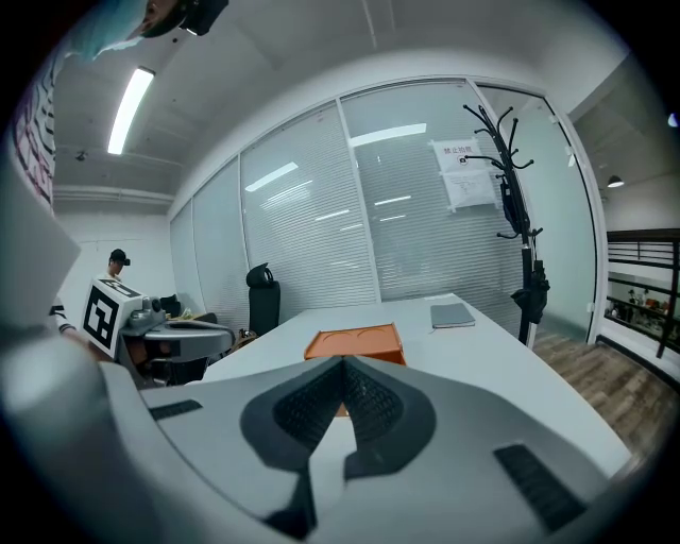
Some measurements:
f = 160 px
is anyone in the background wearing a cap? yes, a dark one
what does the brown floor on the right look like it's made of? it looks like wood or wood-look planks.
Give the depth of the orange box located at column 356, row 343 relative to the camera. The distance between the lens and the orange box located at column 356, row 343 is 413 millimeters.
how much deeper in the frame is point column 226, row 213 than point column 290, row 358 In this image, point column 226, row 213 is behind point column 290, row 358 by roughly 888 millimeters.
What is the distance between the camera and point column 411, row 217? Looking through the camera, point column 411, row 217 is about 909 millimeters away.
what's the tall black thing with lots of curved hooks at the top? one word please coatrack
